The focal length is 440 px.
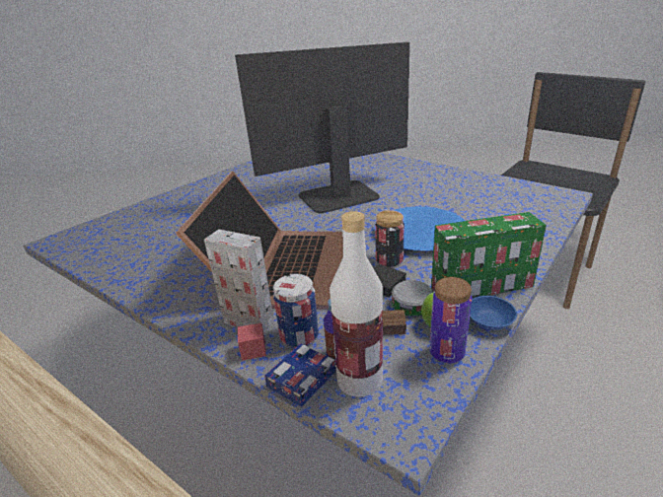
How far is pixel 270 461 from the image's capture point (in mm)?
1280

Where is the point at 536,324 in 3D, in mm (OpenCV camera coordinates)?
(815, 305, 1681)

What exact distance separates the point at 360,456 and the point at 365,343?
0.16 metres

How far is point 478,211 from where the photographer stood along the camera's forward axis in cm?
124.2

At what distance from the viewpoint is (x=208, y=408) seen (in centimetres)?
146.7

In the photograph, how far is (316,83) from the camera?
3.919 ft

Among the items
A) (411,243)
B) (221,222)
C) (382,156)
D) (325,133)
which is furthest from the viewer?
(382,156)

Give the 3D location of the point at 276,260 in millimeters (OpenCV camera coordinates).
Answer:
(-128, 29, 1052)

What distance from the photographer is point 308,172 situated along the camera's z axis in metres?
1.60

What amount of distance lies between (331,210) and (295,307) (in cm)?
58.4

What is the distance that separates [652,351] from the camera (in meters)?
1.51

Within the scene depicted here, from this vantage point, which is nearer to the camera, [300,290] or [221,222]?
[300,290]

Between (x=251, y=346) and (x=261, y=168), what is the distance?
0.61 m

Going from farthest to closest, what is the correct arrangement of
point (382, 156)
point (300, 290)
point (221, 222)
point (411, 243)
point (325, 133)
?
1. point (382, 156)
2. point (325, 133)
3. point (411, 243)
4. point (221, 222)
5. point (300, 290)

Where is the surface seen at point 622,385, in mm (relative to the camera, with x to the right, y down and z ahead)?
(977, 461, 1392)

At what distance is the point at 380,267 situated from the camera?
38.37 inches

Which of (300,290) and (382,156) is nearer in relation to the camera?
(300,290)

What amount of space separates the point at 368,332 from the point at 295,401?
17.1 centimetres

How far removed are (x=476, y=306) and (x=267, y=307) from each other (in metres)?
0.41

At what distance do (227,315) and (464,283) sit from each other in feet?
1.49

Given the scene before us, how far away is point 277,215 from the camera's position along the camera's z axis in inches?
51.07

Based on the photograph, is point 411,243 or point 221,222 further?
point 411,243

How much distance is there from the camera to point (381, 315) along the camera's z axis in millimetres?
645
